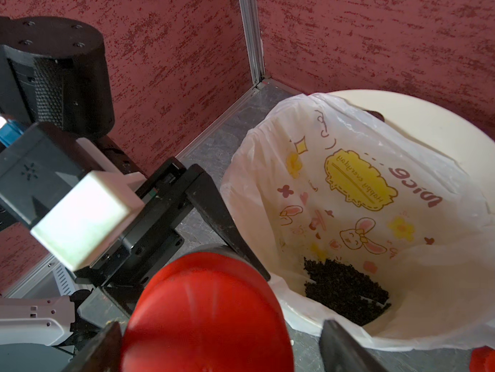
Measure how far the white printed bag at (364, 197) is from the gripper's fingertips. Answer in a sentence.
The straight-line distance between the gripper tips and the white printed bag at (364, 197) is 13.4 inches.
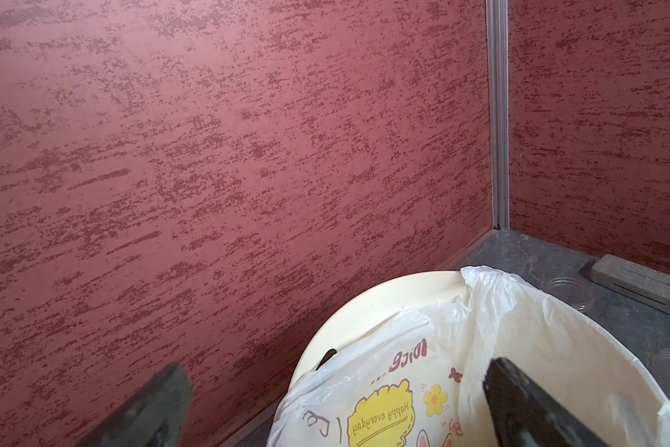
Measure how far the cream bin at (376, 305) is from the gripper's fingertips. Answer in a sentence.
The straight-line distance between the gripper tips and the cream bin is 10.1 inches.
